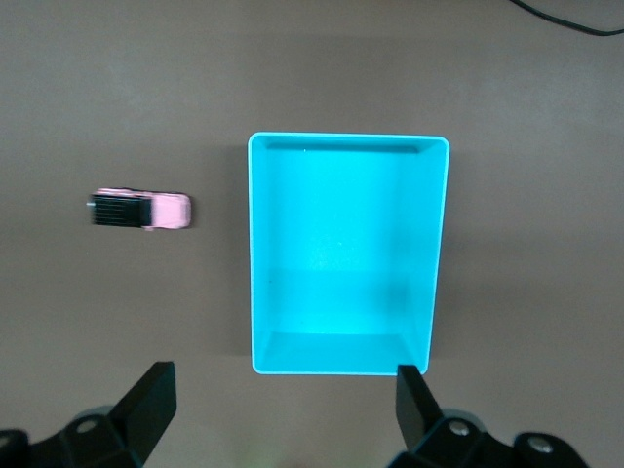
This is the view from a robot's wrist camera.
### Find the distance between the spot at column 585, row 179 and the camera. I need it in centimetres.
54.6 centimeters

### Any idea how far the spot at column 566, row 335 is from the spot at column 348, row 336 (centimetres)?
35.0 centimeters

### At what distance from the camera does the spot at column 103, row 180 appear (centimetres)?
54.5 centimeters

